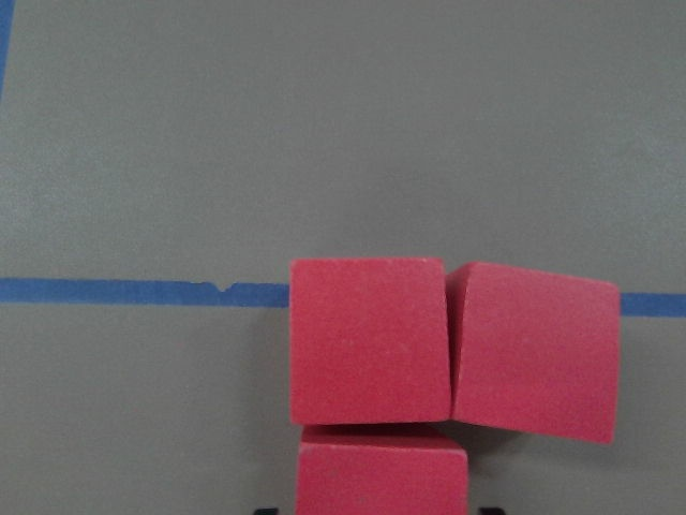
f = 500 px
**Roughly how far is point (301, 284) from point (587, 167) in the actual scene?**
5.7 inches

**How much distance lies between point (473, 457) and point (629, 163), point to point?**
5.7 inches

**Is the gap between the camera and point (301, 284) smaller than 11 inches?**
Yes

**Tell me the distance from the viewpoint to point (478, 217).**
8.4 inches

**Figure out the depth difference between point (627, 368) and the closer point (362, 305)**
1.9 inches

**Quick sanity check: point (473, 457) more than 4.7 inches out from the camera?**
Yes

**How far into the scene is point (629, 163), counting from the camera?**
8.7 inches

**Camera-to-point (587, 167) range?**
8.7 inches

